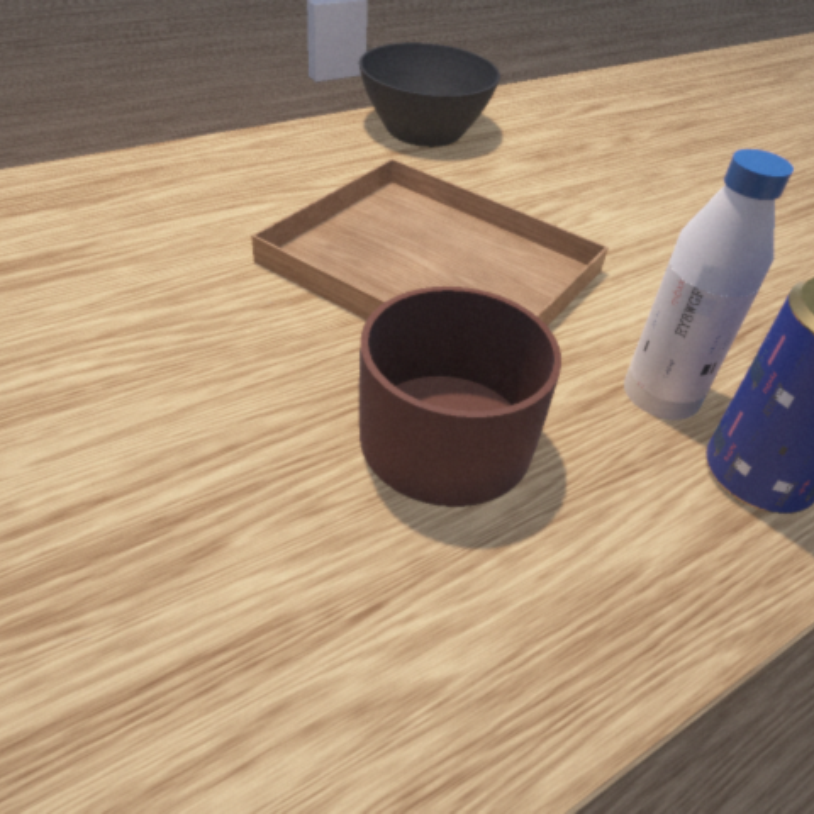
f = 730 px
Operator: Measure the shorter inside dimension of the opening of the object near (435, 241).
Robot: 16.9 cm
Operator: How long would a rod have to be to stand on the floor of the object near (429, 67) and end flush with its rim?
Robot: 5.9 cm
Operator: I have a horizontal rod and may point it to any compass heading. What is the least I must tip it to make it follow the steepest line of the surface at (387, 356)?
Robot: 89°
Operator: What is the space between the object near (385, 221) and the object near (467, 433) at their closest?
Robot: 0.5 cm
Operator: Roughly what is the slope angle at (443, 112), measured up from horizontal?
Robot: 68°
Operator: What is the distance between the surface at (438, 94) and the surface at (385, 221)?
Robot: 23.7 cm
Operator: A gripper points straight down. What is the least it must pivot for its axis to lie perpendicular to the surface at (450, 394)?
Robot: 0°
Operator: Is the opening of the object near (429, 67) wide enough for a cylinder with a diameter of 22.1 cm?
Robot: No
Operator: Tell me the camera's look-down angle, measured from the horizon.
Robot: 44°
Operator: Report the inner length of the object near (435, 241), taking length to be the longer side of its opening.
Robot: 20.5 cm
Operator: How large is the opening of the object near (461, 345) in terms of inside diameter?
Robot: 9.9 cm
